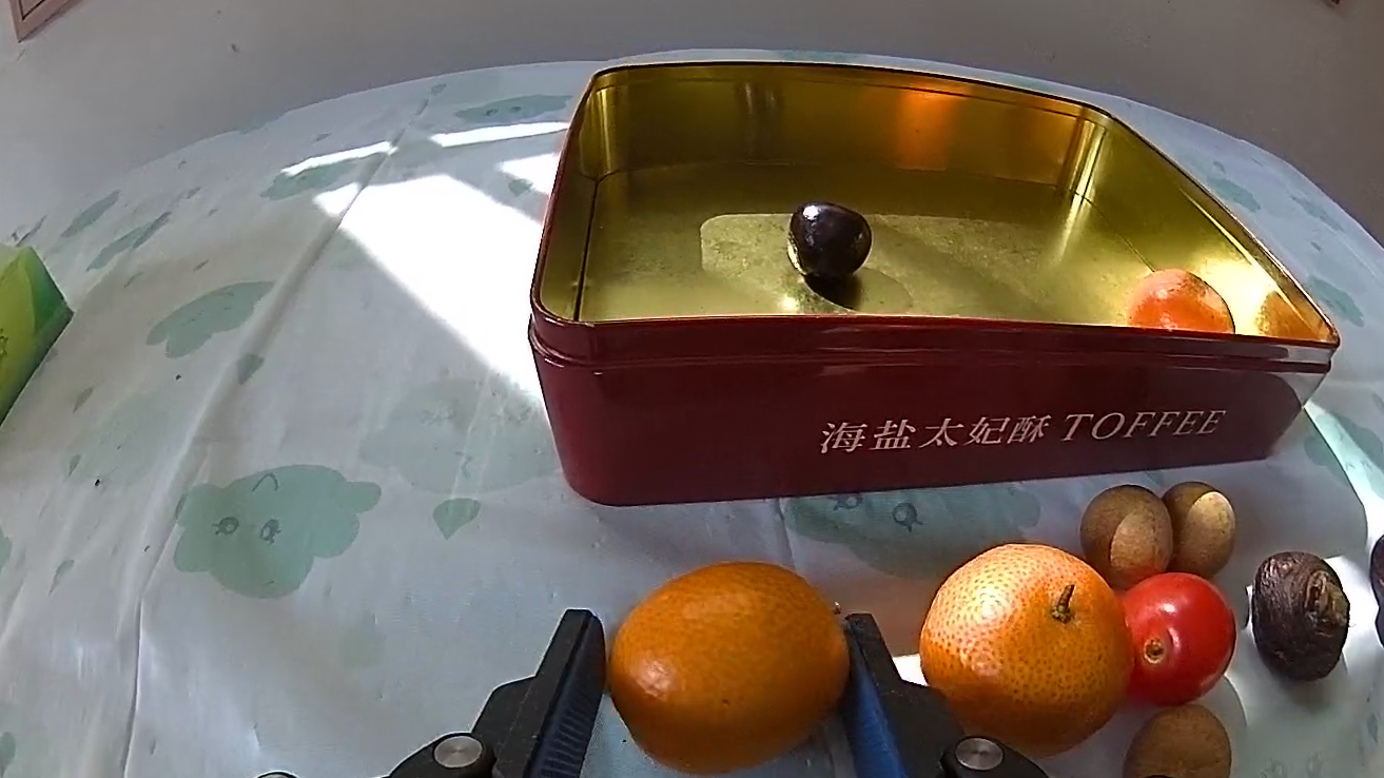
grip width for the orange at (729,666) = 0.04 metres
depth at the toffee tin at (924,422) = 0.13 metres
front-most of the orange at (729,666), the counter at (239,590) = the orange
